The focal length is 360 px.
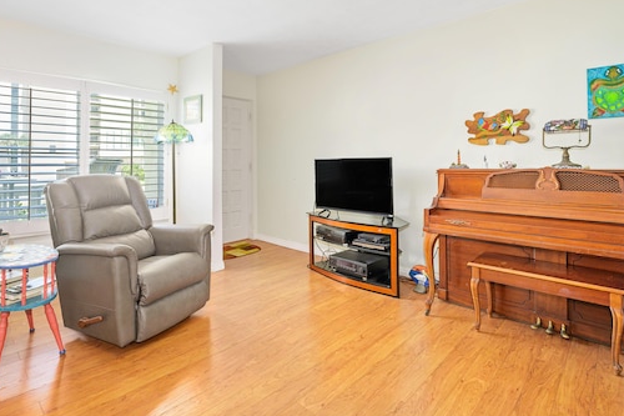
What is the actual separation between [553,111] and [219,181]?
3.08 metres

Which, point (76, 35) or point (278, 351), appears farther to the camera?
point (76, 35)

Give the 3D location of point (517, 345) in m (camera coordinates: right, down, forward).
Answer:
(1.30, 0.87, 2.43)

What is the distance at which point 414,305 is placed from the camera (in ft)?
10.1

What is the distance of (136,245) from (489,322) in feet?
8.85

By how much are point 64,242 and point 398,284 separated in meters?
2.65

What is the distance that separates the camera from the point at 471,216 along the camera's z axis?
9.00 feet

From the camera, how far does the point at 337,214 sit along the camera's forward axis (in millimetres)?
4152

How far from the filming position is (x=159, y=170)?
413cm

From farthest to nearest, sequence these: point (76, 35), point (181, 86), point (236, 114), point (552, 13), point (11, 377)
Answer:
point (236, 114) → point (181, 86) → point (76, 35) → point (552, 13) → point (11, 377)

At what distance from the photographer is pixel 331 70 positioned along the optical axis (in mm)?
4329

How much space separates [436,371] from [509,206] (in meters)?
1.25

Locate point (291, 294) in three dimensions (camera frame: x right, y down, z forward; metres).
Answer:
(-0.20, 0.77, 3.25)

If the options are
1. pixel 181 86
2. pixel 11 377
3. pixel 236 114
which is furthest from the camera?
pixel 236 114

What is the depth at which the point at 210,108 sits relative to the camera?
12.4 feet

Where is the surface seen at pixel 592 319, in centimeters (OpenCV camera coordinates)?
(181, 72, 249)

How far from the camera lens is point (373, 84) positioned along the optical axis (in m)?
3.94

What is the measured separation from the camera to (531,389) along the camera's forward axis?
6.45ft

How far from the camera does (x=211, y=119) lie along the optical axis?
3774mm

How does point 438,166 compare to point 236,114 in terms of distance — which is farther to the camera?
point 236,114

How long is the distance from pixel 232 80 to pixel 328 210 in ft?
8.00

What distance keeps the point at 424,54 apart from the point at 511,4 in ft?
2.52
